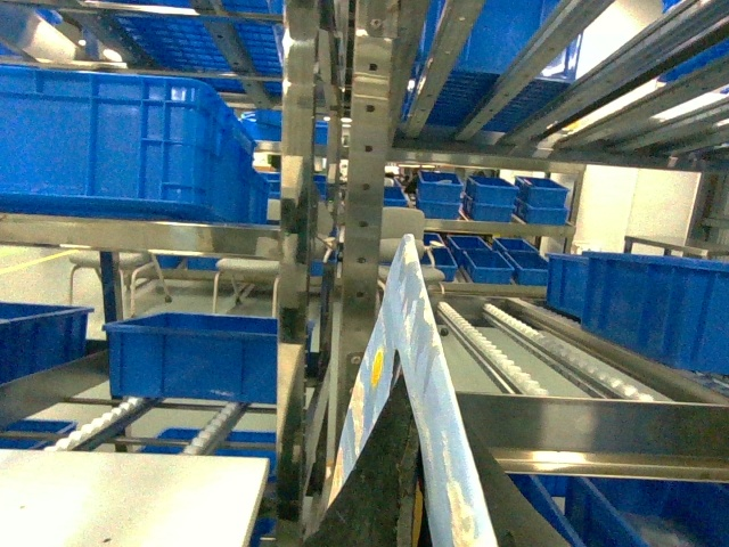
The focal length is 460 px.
> Tell me the distance between the camera and the conveyor at pixel 535,343.
39.1 inches.
> Using depth, how far is the conveyor at pixel 535,343 from the surface at 267,58?
34.3 inches.
> Depth estimate for the surface at 643,132, please.
46.8 inches.
> Of the surface at 32,179 and the surface at 120,416, is the latter farther from the camera? Write 1 for yes and 0 for no.
1
